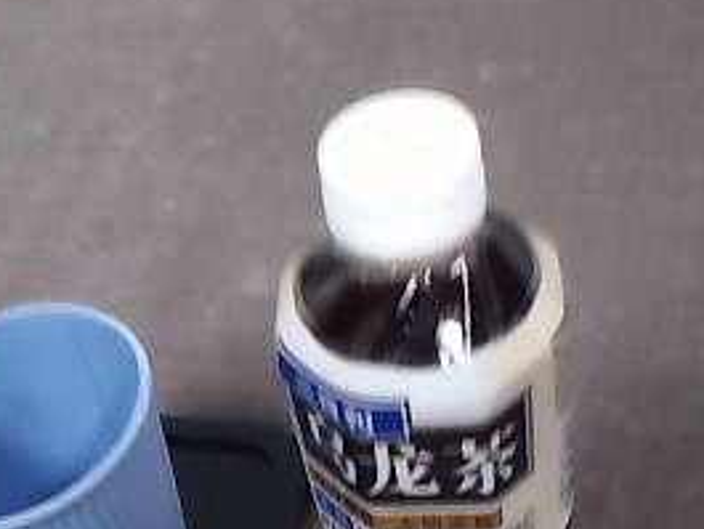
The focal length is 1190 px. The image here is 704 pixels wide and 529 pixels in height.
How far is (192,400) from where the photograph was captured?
1.518 ft

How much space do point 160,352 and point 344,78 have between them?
18.9cm

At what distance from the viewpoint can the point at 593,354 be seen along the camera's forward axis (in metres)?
0.453

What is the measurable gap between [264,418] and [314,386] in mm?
209

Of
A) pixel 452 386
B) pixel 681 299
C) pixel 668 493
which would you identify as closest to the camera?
pixel 452 386

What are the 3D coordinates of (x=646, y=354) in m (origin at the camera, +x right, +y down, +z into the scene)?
(0.106, 0.033, 0.450)

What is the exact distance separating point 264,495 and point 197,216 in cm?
16.3

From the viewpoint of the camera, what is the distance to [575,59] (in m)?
0.583

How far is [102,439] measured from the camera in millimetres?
377

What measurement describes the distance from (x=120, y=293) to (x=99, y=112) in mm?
138

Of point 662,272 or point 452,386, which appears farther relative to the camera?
point 662,272

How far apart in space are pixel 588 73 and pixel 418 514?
0.356m

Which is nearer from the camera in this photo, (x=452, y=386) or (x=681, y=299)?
(x=452, y=386)

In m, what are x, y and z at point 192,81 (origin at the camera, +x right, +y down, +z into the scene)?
(-0.082, -0.095, 0.618)

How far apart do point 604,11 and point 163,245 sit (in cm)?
24.5

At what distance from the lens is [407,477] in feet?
0.830

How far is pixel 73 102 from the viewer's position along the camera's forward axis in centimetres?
61.9

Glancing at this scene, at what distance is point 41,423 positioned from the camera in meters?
0.374

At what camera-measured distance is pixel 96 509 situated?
1.007 ft

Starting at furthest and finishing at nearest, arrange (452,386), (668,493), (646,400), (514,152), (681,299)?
(514,152)
(681,299)
(646,400)
(668,493)
(452,386)

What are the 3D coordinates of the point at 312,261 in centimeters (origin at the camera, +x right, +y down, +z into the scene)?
(-0.9, -0.1, 25.9)

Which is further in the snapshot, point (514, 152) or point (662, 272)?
point (514, 152)

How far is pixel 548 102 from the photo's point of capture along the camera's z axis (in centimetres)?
56.4
